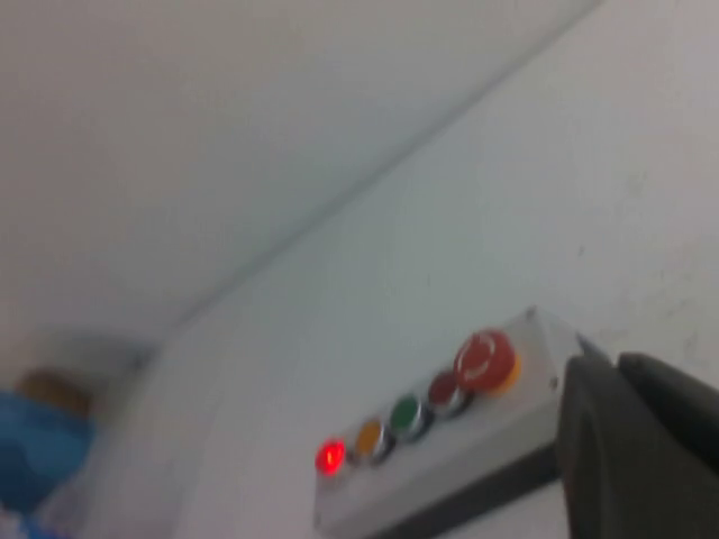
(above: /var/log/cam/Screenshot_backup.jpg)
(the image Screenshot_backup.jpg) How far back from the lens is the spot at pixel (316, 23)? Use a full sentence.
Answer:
The spot at pixel (316, 23) appears at a camera distance of 720 millimetres.
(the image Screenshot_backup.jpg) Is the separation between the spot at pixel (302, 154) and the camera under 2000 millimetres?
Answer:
Yes
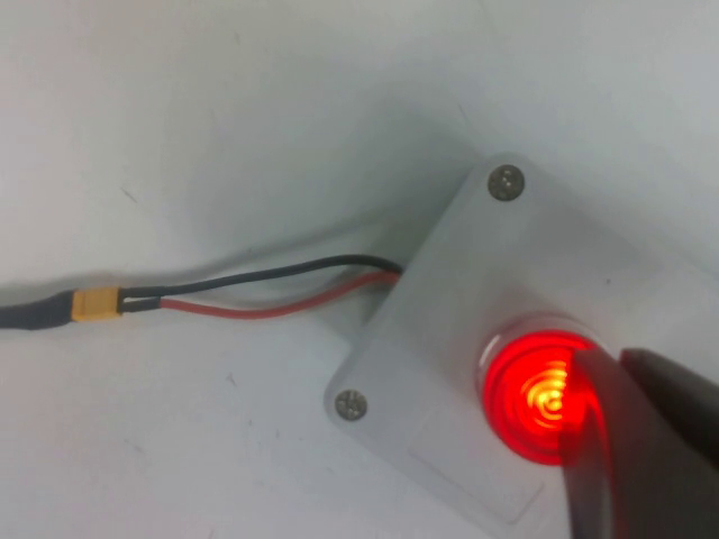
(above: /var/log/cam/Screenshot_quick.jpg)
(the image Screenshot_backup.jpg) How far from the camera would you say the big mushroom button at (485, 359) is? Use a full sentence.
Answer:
The depth of the big mushroom button at (485, 359) is 374 millimetres.
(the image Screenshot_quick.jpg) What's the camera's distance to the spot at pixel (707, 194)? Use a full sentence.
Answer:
Measured from the camera, the spot at pixel (707, 194) is 196 millimetres away.
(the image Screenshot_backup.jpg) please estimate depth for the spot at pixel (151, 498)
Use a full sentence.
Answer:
Relative to the camera, the spot at pixel (151, 498) sits at a depth of 871 millimetres.
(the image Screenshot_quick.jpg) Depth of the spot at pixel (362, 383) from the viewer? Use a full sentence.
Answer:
The spot at pixel (362, 383) is at a depth of 162 millimetres.
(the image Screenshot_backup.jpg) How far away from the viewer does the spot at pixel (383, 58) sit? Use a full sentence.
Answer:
The spot at pixel (383, 58) appears at a camera distance of 743 millimetres.
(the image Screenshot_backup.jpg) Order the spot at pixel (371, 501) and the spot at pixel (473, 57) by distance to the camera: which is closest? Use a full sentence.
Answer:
Of the spot at pixel (371, 501) and the spot at pixel (473, 57), the one in front from the camera's view is the spot at pixel (371, 501).
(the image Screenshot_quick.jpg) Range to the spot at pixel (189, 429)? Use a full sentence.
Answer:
Along the camera's viewing axis, the spot at pixel (189, 429) is 231 millimetres out.
